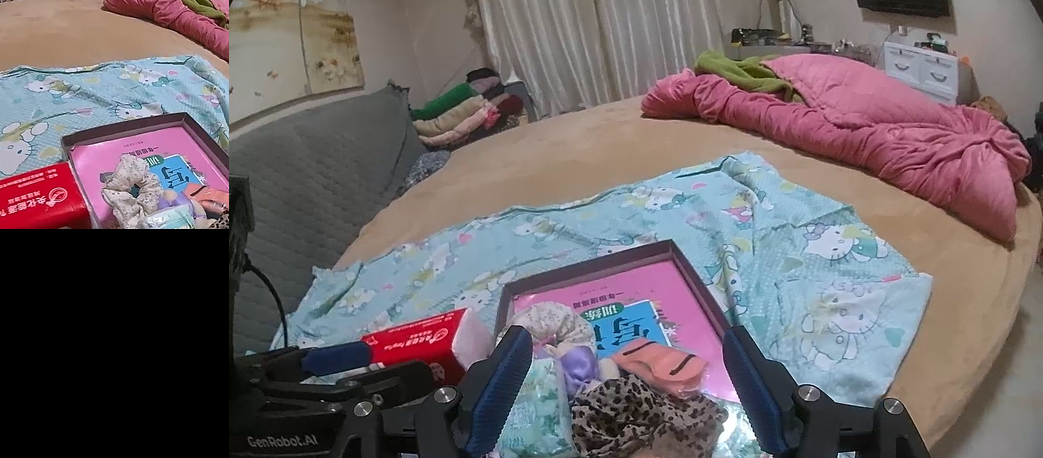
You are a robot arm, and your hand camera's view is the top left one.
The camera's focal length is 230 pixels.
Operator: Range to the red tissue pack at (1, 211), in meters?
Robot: ~0.169 meters
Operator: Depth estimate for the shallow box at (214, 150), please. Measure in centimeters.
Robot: ~34.7 centimeters
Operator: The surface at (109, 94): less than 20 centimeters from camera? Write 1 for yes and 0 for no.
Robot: 0
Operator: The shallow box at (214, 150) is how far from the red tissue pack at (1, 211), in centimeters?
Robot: ~31.5 centimeters
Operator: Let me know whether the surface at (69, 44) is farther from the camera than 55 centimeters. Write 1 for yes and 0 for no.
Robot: 1
